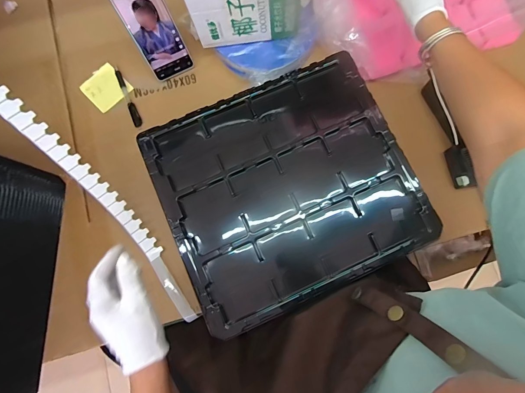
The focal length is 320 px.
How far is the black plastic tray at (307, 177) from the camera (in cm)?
48.9
